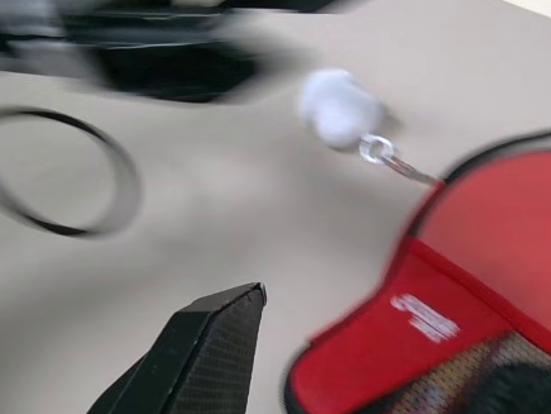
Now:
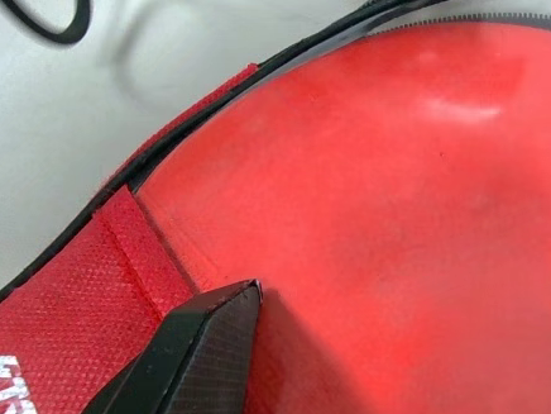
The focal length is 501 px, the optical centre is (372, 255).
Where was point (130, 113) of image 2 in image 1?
[135, 274]
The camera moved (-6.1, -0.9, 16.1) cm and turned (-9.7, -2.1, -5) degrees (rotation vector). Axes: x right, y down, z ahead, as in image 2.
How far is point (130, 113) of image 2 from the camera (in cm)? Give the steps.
Same point in image 1: (135, 274)
Lens distortion: small
Without the rotation = (135, 274) rotated by (9.7, 2.1, 5) degrees = (158, 169)
Disparity in y = 169 - 113 = 56 px
Pixels from centre = 169 - 255 = -86 px
Depth = (focal length * move down - pixels from centre * move ahead) / disparity = (501 * (-0.9) - (-86) * 16.1) / 56 = (-450.9 - (-1384.6)) / 56 = 933.7 / 56 = 16.7 cm
